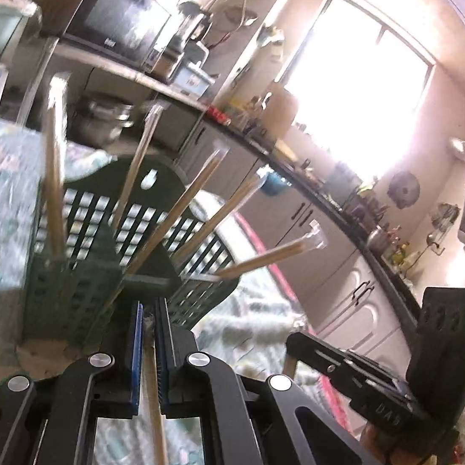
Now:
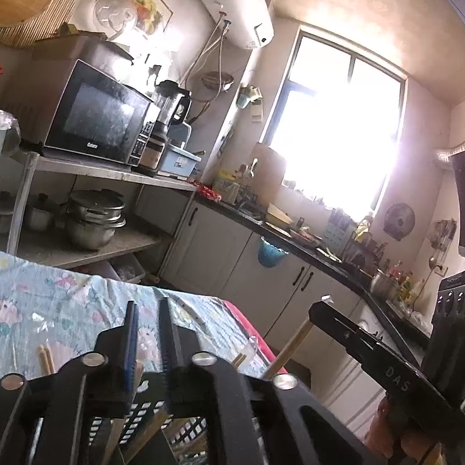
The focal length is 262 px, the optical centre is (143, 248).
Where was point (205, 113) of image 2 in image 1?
[223, 43]
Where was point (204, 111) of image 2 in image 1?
[223, 41]
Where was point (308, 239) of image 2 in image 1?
[312, 179]
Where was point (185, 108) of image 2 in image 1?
[204, 29]
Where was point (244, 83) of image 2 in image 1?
[267, 23]
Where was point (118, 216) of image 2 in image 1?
[126, 115]
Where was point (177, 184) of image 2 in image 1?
[187, 101]
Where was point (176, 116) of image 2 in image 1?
[194, 36]
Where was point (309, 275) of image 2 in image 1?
[308, 212]
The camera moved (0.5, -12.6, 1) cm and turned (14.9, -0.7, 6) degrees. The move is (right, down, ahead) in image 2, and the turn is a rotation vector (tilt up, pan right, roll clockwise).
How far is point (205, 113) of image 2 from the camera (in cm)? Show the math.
In image 1: (223, 43)
Lens distortion: too large to triangulate
Estimated depth ~ 169.6 cm
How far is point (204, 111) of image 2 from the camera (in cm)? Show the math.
In image 1: (223, 41)
Lens distortion: too large to triangulate
Estimated depth ~ 166.4 cm
